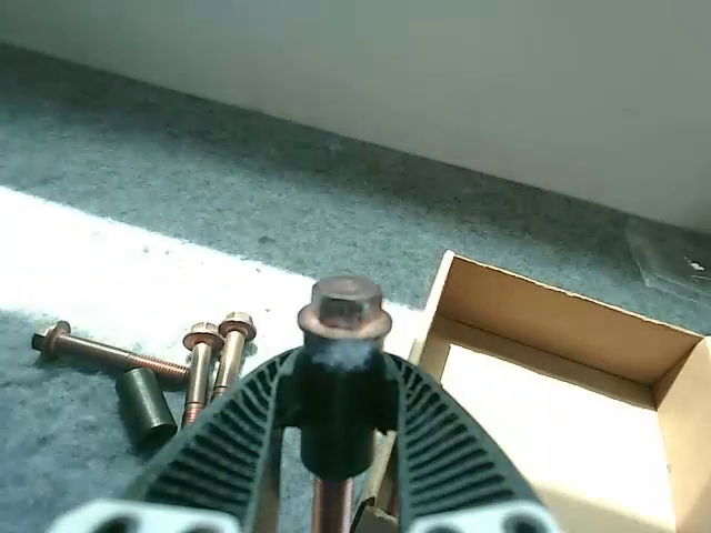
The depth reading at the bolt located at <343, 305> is 10.8 centimetres.
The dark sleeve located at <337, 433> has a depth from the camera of 11.5 centimetres.
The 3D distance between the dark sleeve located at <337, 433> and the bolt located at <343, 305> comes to 3.1 centimetres.
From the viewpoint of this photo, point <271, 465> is 9.2 centimetres away.
